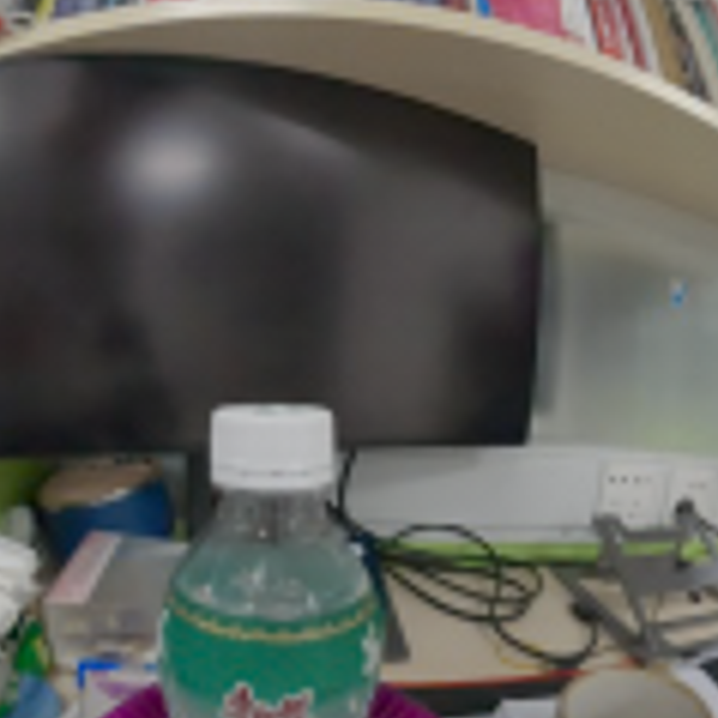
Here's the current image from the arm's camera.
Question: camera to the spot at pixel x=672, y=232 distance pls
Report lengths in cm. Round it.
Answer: 61

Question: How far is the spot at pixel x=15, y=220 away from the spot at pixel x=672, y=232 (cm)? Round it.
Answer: 74

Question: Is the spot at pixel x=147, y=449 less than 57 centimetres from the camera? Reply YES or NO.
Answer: YES.

